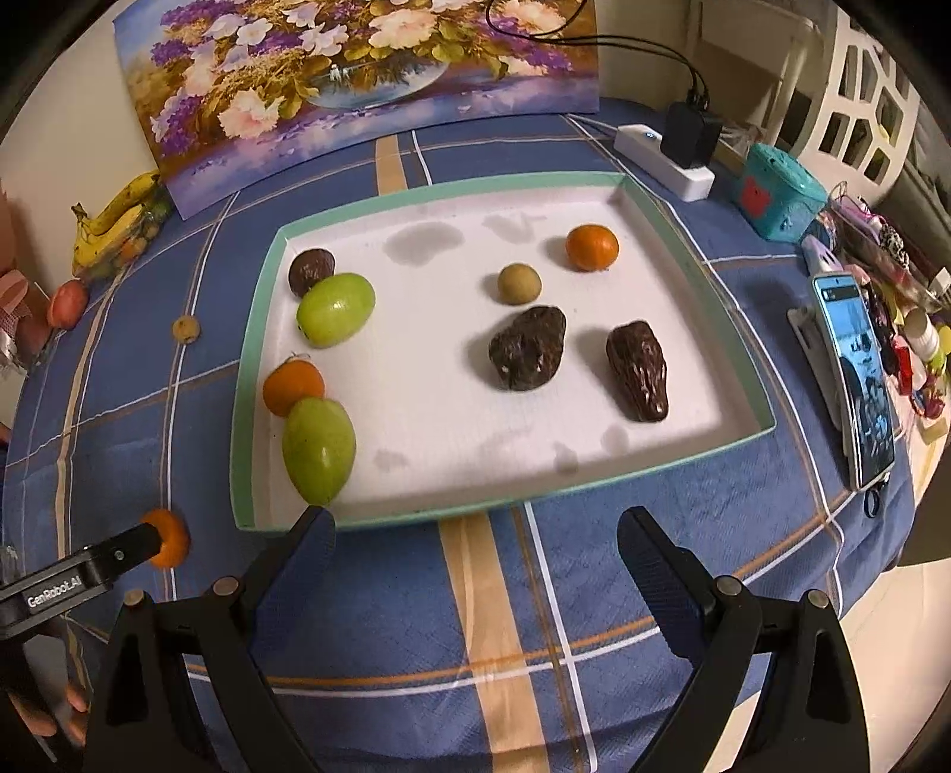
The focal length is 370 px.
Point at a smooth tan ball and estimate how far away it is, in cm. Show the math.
Pixel: (518, 284)
Opposite edges: (497, 284), (541, 284)
Size in pixels = 541 − 497 = 44 px
Physical size ≈ 2.6 cm
Distance = focal length × physical size ÷ size in pixels = 370 × 2.6 ÷ 44 = 21.9 cm
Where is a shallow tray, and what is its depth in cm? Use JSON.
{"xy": [662, 236], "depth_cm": 22.1}
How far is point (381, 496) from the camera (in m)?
0.178
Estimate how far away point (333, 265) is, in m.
0.230
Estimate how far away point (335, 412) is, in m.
0.166
